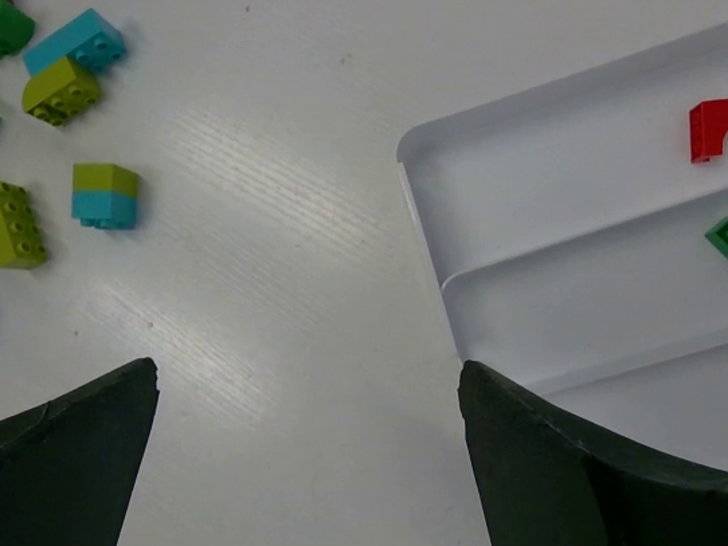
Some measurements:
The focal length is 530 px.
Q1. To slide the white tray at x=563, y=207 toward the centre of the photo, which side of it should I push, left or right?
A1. Right

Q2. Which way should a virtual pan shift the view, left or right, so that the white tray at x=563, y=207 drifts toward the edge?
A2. Left

